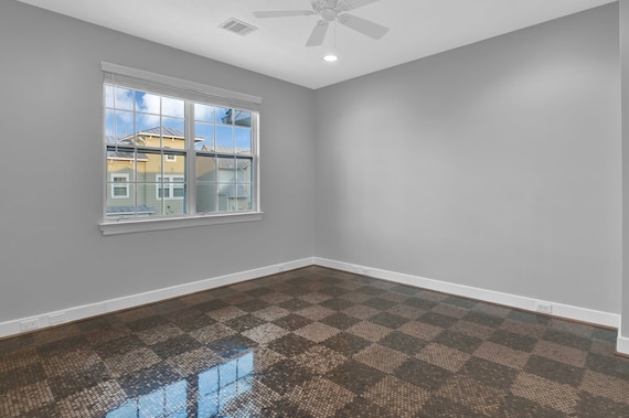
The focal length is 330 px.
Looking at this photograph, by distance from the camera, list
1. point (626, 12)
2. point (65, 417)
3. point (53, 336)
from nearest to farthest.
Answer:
point (65, 417), point (626, 12), point (53, 336)

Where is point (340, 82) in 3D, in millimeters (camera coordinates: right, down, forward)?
(410, -1999, 5158)

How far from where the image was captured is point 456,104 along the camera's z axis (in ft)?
12.9

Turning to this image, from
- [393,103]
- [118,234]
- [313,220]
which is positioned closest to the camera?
[118,234]

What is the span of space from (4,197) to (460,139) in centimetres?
463

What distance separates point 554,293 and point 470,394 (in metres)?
1.93

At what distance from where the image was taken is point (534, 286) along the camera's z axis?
138 inches

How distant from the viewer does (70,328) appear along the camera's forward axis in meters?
3.18

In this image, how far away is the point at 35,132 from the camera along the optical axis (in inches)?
121

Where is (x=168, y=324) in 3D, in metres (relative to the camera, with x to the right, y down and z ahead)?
(-1.42, 1.12, 3.27)

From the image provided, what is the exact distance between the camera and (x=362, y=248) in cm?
504

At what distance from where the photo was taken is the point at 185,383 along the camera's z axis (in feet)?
7.56

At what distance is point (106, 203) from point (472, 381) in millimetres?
3702

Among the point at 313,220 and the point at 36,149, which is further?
the point at 313,220

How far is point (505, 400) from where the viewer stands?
2078 mm

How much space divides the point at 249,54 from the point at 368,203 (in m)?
2.58

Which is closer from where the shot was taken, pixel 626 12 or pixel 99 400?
pixel 99 400

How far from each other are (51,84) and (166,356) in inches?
107

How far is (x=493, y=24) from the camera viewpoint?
3310 mm

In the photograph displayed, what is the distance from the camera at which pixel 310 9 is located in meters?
3.04

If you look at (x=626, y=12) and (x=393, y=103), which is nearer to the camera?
(x=626, y=12)

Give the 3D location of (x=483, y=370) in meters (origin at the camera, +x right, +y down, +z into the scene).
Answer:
(1.23, 1.17, 2.43)

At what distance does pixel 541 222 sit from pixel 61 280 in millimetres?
4808
